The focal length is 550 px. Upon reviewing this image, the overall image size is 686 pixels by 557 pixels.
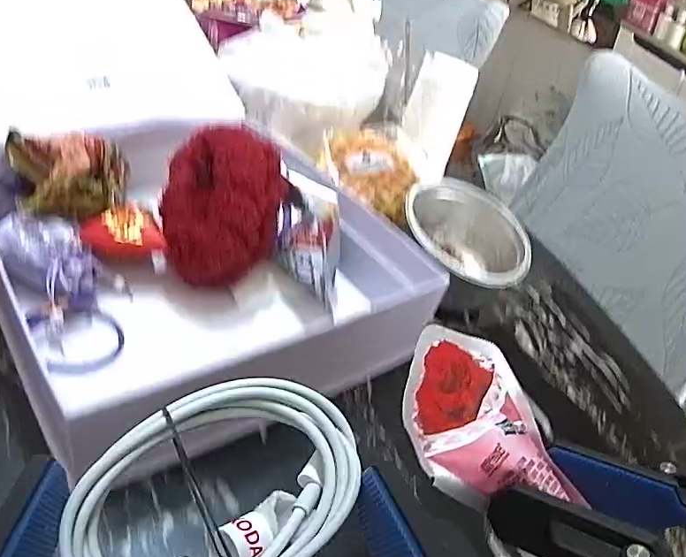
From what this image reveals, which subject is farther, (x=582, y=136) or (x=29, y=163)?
(x=582, y=136)

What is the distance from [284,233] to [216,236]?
0.052 m

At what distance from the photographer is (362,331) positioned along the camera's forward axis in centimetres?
27.3

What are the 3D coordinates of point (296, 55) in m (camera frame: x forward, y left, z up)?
(0.445, 0.032, 0.194)

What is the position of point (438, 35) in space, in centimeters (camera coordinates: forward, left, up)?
(77.8, -16.4, 37.1)

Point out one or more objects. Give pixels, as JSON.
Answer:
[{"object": "coiled white cable", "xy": [210, 504]}]

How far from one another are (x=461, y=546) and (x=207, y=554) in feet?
0.497

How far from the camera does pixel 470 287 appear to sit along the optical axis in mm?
353

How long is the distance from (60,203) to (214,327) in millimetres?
117

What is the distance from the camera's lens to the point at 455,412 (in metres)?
0.164

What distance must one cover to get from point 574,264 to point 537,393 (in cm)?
41.7

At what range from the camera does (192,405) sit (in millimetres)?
124

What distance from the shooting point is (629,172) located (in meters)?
0.672

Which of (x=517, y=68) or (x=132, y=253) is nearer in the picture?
(x=132, y=253)

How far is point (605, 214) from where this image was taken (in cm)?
68.8

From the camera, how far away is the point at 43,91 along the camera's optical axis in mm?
322

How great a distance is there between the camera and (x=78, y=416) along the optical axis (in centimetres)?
17.1

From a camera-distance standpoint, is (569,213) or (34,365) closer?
(34,365)
